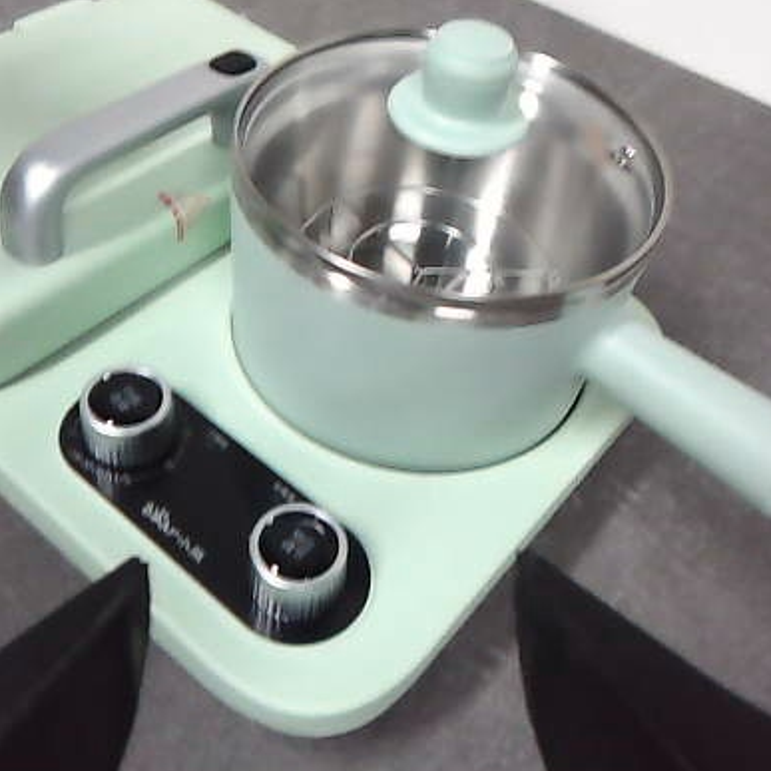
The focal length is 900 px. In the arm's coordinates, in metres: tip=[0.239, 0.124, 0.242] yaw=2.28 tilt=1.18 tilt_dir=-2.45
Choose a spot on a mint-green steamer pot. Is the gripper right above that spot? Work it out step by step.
Mint-green steamer pot: pixel (449, 208)
Where the gripper would land: below the picture
Offset right in the picture ≈ 0.054 m
Offset up in the picture ≈ 0.257 m
Picture right, in the arm's axes = (cos(yaw), sin(yaw)) = (cos(2.28), sin(2.28)) = (-0.651, 0.759)
Picture up, in the arm's axes = (-sin(yaw), cos(yaw)) = (-0.759, -0.651)
Move = offset right × picture right + offset up × picture up = 0.054 × (-0.651, 0.759) + 0.257 × (-0.759, -0.651) = (-0.230, -0.126) m
Target = tip + move = (0.239, 0.124) + (-0.230, -0.126) = (0.009, -0.002) m
Distance to move = √((-0.230)² + (-0.126)²) = 0.262 m
Lined up (within 0.02 m)? 0.262 ≥ 0.02, so no
